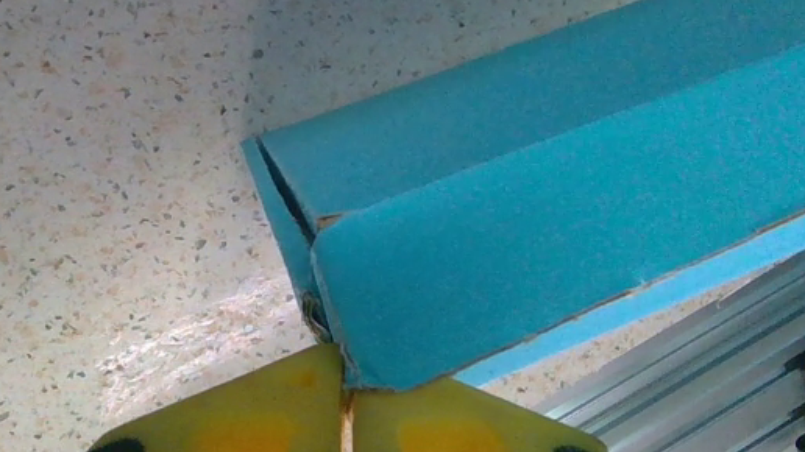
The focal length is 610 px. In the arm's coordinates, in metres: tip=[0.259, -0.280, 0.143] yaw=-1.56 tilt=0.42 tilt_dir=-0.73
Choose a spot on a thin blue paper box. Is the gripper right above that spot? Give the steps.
Thin blue paper box: pixel (489, 214)
Where the gripper would land: (242, 195)
Error right in the image ≈ 0.024 m
Error up in the image ≈ 0.025 m, after correcting for the viewing angle (in raw pixels, the point is below the landing spot)
Image right, in the arm's axes = (cos(yaw), sin(yaw)) = (cos(-1.56), sin(-1.56)) = (0.011, -1.000)
Image up, in the arm's axes = (-sin(yaw), cos(yaw)) = (1.000, 0.011)
Move = error right * image right + error up * image up = 0.024 * (0.011, -1.000) + 0.025 * (1.000, 0.011) = (0.025, -0.024) m
Goal = tip + move = (0.259, -0.280) + (0.025, -0.024) = (0.284, -0.304) m
Length of the move = sqrt(0.025^2 + (-0.024)^2) = 0.035 m
Lined up (within 0.02 m)? 0.035 >= 0.02, so no
